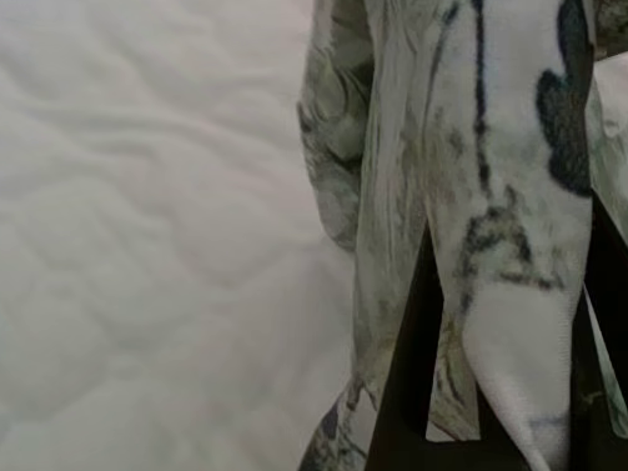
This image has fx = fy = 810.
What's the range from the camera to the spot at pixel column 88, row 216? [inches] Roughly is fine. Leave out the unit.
21
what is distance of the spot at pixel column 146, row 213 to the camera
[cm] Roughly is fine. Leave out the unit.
54
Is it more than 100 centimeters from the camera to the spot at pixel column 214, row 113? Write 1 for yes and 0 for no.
0
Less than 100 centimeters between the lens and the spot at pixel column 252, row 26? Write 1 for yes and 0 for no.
1
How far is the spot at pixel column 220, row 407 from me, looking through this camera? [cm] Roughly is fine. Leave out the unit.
46
